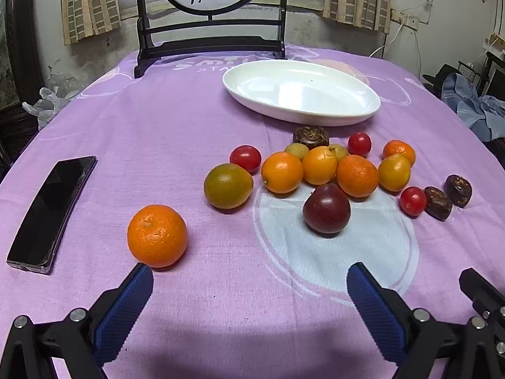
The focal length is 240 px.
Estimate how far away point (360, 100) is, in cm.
34.7
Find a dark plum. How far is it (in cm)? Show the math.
Location: (326, 209)
Opposite edges: (312, 230), (342, 191)
Apparent size = √((342 - 312)² + (230 - 191)²) = 49 px
Physical size ≈ 3.8 cm
Distance = focal length × physical size / apparent size = 240 × 3.8 / 49 = 18.6 cm
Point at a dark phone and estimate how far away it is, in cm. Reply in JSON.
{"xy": [50, 212], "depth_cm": 18.5}
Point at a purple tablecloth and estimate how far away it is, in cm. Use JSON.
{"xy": [176, 119], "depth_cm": 29.9}
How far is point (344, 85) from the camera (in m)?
0.38
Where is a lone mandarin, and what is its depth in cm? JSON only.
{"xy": [157, 235], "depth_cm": 14.6}
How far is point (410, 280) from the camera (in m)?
0.15
